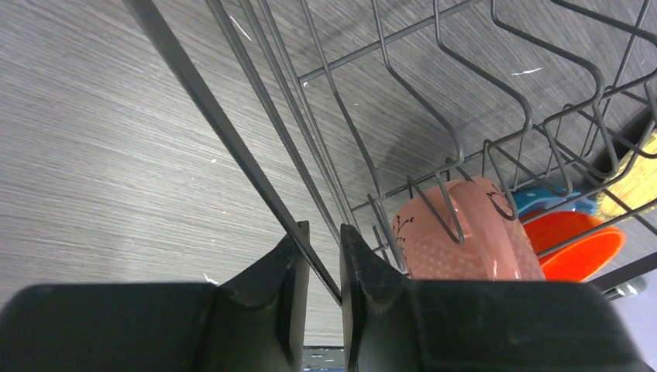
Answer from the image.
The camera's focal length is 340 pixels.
lens-to-point column 356, row 255 distance (inches) = 3.9
closer to viewer point column 524, row 218 vs point column 462, row 249 = point column 462, row 249
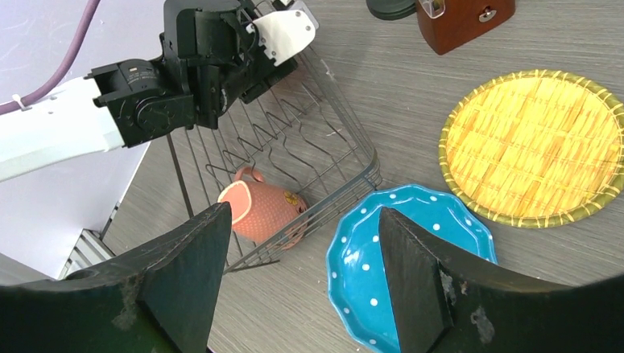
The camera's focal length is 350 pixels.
lens-to-point column 46, row 10 distance (inches) = 23.7
closer to viewer point column 104, row 175 vs point column 605, row 0 = point column 605, row 0
